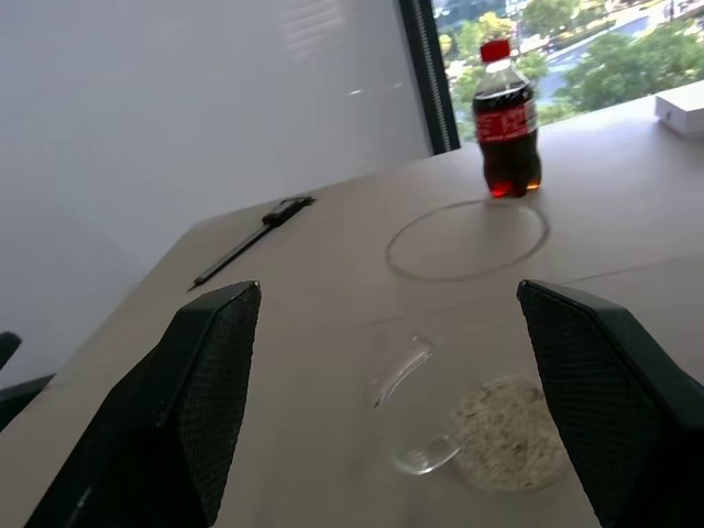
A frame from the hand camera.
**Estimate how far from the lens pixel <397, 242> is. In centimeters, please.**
That's 44.6 centimeters.

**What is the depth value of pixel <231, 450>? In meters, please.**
About 0.078 meters.

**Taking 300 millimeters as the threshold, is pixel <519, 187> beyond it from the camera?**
yes

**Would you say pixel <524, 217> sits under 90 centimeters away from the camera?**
yes

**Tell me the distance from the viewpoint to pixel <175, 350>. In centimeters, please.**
Estimated at 6.6 centimeters.

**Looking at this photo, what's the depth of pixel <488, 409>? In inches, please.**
It's about 8.8 inches away.

